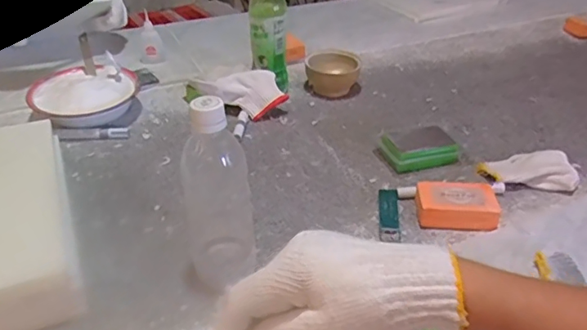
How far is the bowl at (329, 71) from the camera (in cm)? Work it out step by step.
Opposite edges: (304, 68), (360, 68)
Real size ≈ 9.9 cm
Apparent size = 360 - 304 = 56 px
Focal length ≈ 530 px
Distance = focal length * real size / apparent size = 530 * 9.9 / 56 = 93.7 cm
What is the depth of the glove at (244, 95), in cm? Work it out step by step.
Opposite edges: (191, 86), (274, 73)
Real size ≈ 13.4 cm
Apparent size = sqrt((274 - 191)^2 + (86 - 73)^2) = 84 px
Distance = focal length * real size / apparent size = 530 * 13.4 / 84 = 84.5 cm
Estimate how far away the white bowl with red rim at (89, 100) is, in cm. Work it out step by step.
Opposite edges: (25, 98), (139, 89)
Real size ≈ 18.0 cm
Apparent size = sqrt((139 - 25)^2 + (98 - 89)^2) = 114 px
Distance = focal length * real size / apparent size = 530 * 18.0 / 114 = 83.7 cm
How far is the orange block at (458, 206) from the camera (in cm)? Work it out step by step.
Opposite edges: (415, 204), (500, 207)
Real size ≈ 10.4 cm
Apparent size = sqrt((500 - 415)^2 + (207 - 204)^2) = 85 px
Distance = focal length * real size / apparent size = 530 * 10.4 / 85 = 64.8 cm
